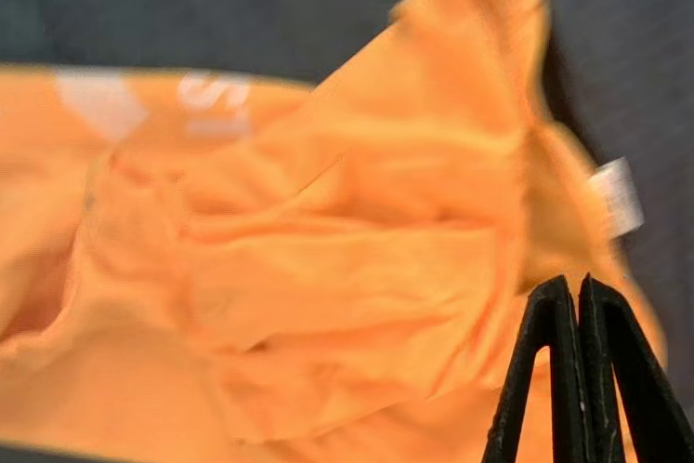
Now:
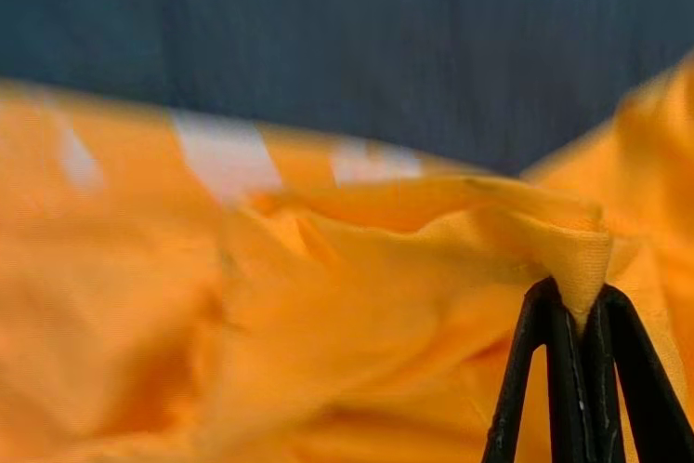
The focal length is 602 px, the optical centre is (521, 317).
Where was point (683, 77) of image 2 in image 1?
out of view
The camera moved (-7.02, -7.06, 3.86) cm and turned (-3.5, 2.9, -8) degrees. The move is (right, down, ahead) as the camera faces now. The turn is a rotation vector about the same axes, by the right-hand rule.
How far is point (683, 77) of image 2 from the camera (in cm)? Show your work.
In image 1: out of view, so can't triangulate
Depth ~ 16.9 cm
